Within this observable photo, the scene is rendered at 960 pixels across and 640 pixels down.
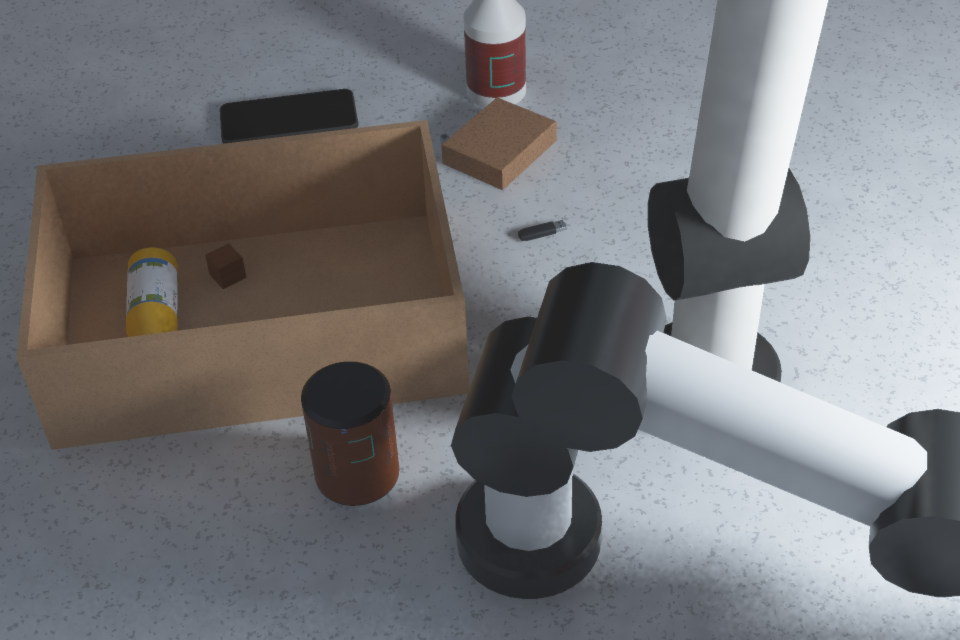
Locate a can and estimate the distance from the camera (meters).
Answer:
(351, 432), 1.153 meters

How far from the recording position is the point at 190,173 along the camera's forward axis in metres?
1.403

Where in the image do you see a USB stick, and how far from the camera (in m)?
(541,230), 1.457 m

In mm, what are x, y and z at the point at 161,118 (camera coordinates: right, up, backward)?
(-363, 230, -1625)

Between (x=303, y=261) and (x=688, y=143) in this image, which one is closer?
(x=303, y=261)

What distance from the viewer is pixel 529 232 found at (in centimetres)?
145.5

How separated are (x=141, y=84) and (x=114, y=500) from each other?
2.031 feet

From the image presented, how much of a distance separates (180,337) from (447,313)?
228mm

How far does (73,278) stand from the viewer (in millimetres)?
1436

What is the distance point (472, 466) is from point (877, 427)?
11.57 inches

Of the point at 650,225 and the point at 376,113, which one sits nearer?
the point at 650,225

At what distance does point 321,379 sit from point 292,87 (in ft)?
1.909

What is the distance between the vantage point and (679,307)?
1.217m

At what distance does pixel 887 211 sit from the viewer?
147.4 cm

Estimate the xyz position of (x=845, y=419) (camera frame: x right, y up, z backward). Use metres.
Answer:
(0.258, -0.070, -1.005)

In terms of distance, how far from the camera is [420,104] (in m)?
1.629

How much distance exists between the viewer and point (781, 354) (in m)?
1.336

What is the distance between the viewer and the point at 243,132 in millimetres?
1588

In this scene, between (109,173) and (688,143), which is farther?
(688,143)
